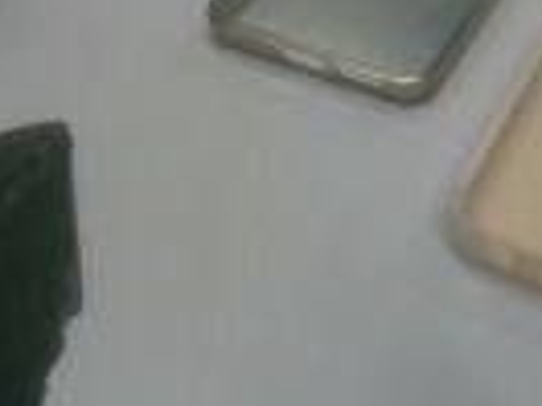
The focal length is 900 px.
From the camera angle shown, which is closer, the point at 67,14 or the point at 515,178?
the point at 515,178

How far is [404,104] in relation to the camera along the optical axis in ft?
0.843

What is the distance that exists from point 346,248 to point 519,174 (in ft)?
0.167

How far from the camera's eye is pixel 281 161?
9.81 inches

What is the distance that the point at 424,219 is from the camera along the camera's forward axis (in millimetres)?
231

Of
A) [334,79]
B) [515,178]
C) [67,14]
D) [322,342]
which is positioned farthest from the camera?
[67,14]

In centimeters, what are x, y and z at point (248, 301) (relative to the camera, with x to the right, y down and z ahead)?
(-0.5, 2.4, 22.3)

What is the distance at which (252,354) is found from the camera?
0.214 m

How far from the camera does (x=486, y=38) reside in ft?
0.889

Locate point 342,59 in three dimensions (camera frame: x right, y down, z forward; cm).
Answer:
(2.2, -4.4, 27.0)

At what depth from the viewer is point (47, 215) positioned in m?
0.088

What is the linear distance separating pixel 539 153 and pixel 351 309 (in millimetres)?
69

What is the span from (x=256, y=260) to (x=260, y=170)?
0.098 ft

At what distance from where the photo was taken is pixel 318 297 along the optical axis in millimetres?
221

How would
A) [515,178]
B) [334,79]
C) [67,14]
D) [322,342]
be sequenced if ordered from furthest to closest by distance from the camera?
[67,14] → [334,79] → [515,178] → [322,342]

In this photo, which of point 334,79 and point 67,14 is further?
point 67,14

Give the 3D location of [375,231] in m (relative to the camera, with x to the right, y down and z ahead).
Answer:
(0.027, 0.007, 0.231)

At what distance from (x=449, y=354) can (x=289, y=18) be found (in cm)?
12.8

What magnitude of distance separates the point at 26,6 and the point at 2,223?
24.5cm

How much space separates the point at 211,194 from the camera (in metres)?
0.246

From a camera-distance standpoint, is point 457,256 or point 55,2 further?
point 55,2

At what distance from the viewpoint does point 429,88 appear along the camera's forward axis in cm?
25.8

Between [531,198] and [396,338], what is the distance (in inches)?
2.10
